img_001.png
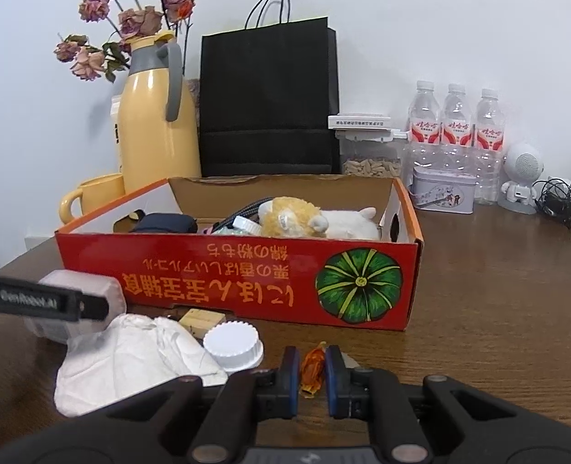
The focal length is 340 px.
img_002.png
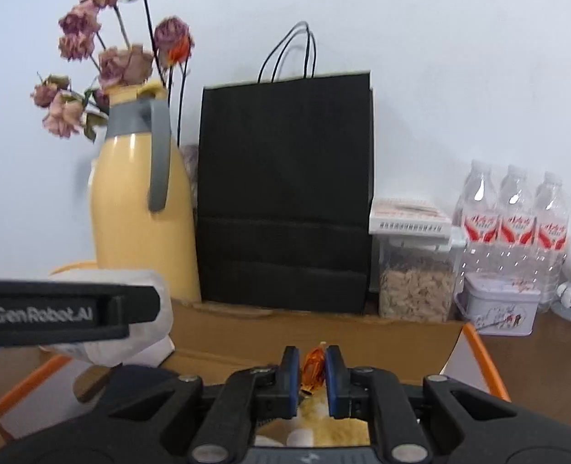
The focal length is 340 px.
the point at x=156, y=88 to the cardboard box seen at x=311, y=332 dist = 321mm
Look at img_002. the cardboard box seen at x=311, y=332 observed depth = 305mm
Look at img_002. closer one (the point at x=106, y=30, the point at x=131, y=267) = The point at x=131, y=267
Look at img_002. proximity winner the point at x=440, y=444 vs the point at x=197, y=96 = The point at x=440, y=444
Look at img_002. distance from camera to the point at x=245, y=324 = 323mm
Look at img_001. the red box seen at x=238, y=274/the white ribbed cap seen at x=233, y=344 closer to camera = The white ribbed cap
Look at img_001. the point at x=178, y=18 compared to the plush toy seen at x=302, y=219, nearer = The plush toy seen at x=302, y=219
